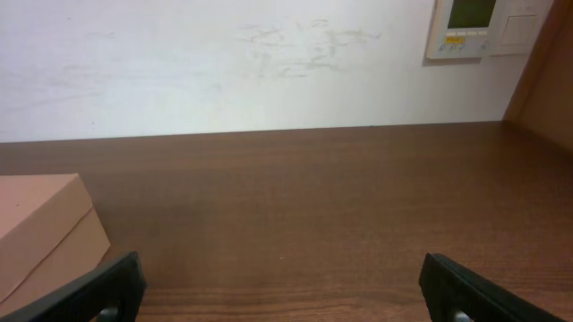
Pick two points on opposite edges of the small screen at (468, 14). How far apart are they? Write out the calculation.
Real size ≈ 7.9 cm
Edges: (450, 14), (491, 14)
Apparent size = 491 - 450 = 41 px
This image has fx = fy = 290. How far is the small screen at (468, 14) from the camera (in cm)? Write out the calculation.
Distance from the camera = focal length · real size / apparent size = 290 · 7.9 / 41 = 55.9 cm
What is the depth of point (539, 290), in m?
0.28
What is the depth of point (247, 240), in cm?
34.1
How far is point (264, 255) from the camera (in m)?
0.32
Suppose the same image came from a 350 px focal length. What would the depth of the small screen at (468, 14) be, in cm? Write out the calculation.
Distance from the camera = focal length · real size / apparent size = 350 · 7.9 / 41 = 67.4 cm
